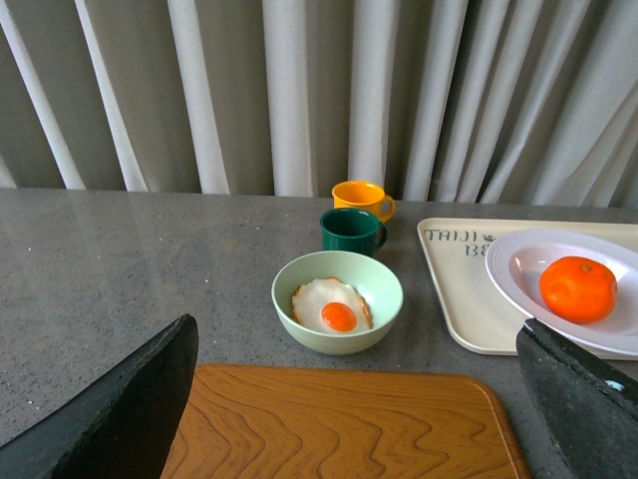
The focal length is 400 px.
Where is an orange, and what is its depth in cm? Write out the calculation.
Position in the image: (579, 286)
Edges: (578, 256), (578, 322)
Apparent size = 322 - 256 = 66 px
Physical size ~ 7.3 cm
Distance = focal length * physical size / apparent size = 400 * 7.3 / 66 = 44.2 cm
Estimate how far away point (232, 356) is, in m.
0.385
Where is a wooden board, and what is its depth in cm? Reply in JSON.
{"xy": [255, 421], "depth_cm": 31.6}
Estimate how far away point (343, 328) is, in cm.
38.6
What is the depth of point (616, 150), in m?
0.607
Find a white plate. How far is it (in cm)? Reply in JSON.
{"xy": [516, 258], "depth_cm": 51.2}
